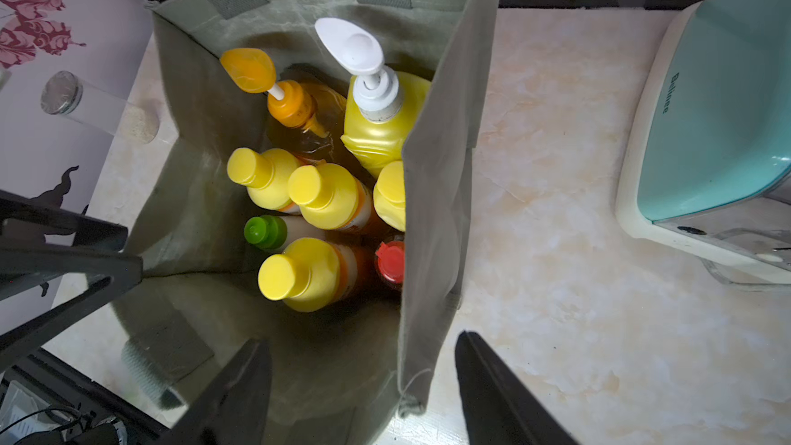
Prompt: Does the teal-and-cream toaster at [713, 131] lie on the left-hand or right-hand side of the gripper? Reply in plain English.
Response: Relative to the gripper, the teal-and-cream toaster at [713, 131] is on the right.

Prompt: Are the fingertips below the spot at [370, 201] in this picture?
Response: Yes.

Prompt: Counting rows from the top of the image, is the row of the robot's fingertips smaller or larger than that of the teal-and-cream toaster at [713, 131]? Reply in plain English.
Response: The row number is larger for the robot's fingertips.

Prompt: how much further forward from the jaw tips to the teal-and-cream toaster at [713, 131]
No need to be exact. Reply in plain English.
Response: The gripper's remaining advance to be level with the teal-and-cream toaster at [713, 131] is 0.18 m.

